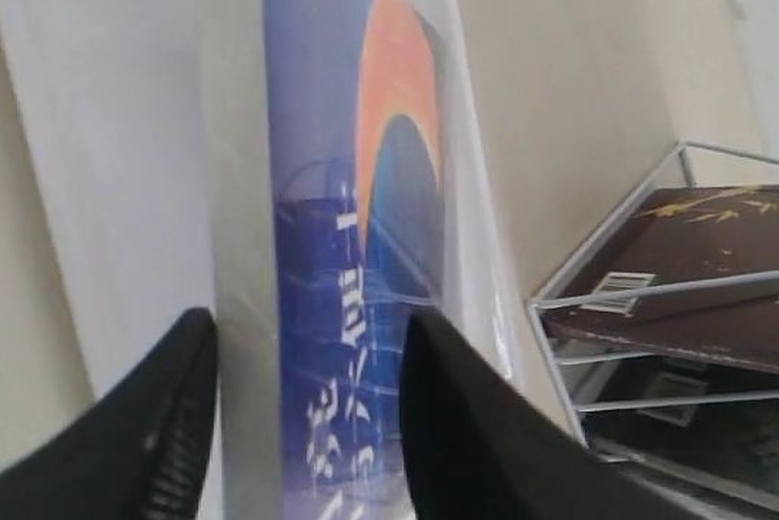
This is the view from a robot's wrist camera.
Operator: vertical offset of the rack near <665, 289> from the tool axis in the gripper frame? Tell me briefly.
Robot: It's 9.7 cm down in the gripper's frame.
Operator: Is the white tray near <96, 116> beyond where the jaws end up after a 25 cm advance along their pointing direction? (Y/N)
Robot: N
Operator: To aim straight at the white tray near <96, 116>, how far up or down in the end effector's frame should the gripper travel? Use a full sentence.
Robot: In gripper coordinates, the vertical delta from the gripper's pointing axis to the white tray near <96, 116> is 1.0 cm up.
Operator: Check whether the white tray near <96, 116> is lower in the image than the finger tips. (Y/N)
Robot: N.
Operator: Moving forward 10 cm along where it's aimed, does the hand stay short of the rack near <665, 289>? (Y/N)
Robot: Y
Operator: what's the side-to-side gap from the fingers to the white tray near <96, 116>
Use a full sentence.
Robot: In the left-right direction, the white tray near <96, 116> is displaced from the claw by 6.9 cm to the left.
